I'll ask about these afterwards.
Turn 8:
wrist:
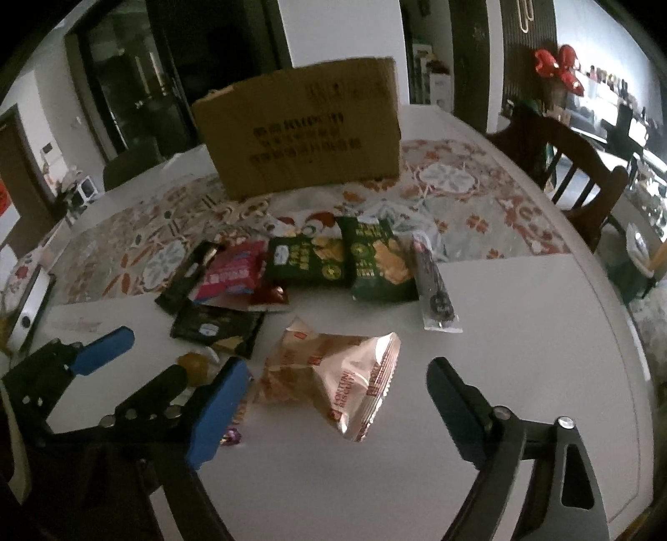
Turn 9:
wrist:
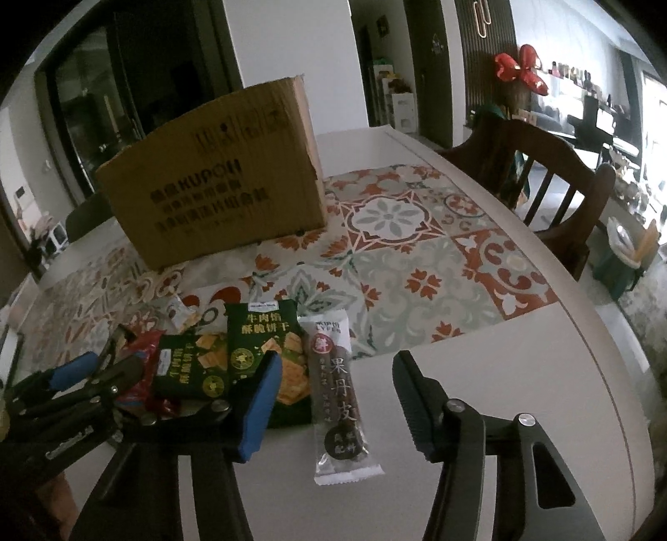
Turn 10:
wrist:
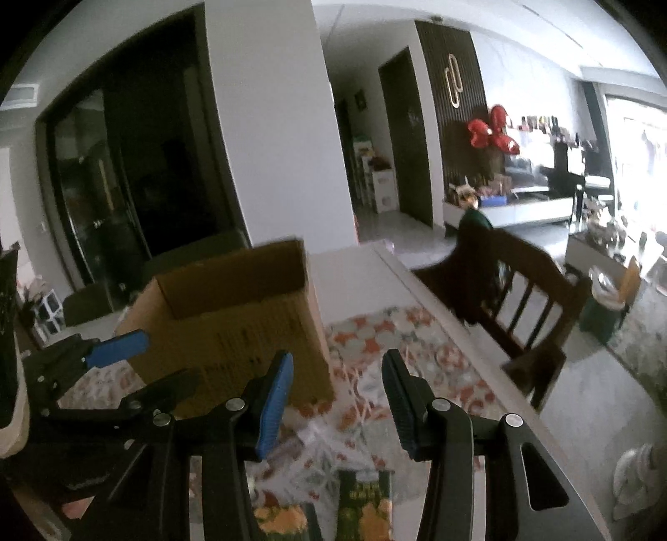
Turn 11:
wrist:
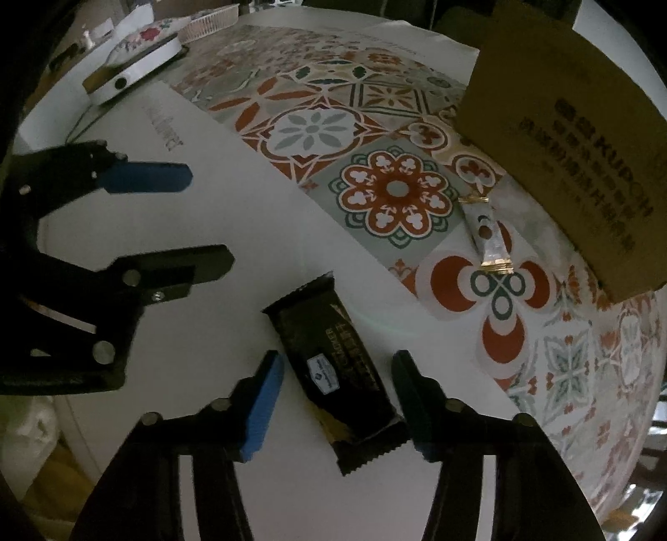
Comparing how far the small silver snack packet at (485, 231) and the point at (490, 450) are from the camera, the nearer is the point at (490, 450).
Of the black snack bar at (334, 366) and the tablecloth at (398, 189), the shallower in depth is the black snack bar.
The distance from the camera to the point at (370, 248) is 14.4 cm.
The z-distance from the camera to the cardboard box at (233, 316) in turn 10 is 20.1 cm.
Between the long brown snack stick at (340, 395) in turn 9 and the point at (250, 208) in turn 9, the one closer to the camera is the long brown snack stick at (340, 395) in turn 9.
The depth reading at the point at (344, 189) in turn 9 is 30.9 cm.
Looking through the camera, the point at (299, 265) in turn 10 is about 34.3 cm away.
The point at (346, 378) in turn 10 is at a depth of 30.4 cm.
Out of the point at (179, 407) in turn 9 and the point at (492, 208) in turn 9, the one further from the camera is the point at (492, 208) in turn 9.
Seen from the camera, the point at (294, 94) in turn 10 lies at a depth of 102.6 cm.
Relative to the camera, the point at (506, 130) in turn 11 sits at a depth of 14.0 cm.
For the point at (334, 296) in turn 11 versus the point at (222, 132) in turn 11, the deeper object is the point at (222, 132) in turn 11.
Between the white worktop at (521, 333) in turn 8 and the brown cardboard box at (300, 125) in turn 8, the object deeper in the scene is the brown cardboard box.
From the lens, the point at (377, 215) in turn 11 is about 15.1 cm away.
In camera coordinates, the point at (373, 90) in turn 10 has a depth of 280.5 cm.
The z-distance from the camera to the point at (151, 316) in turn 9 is 20.7 cm.
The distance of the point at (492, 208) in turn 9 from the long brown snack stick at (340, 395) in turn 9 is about 24.7 cm.
